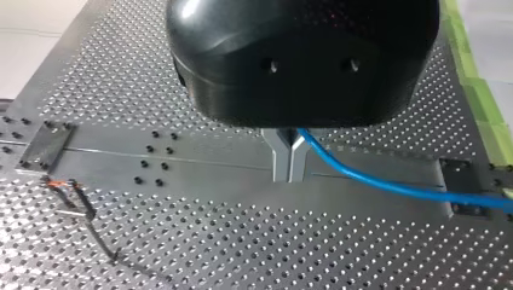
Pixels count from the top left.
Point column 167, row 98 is 0 cm above the tabletop.
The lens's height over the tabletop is 45 cm.
